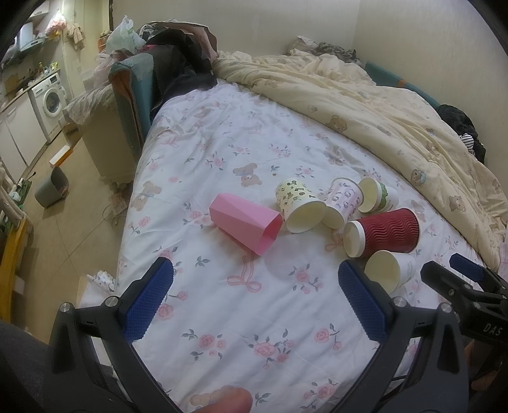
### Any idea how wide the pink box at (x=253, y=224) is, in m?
0.054 m

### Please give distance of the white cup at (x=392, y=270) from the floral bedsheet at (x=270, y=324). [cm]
18.3 cm

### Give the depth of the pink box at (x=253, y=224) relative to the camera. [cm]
24.2 cm

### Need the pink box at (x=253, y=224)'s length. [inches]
4.2 in

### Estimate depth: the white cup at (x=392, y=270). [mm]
214 mm

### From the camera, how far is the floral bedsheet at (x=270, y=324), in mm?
212 mm

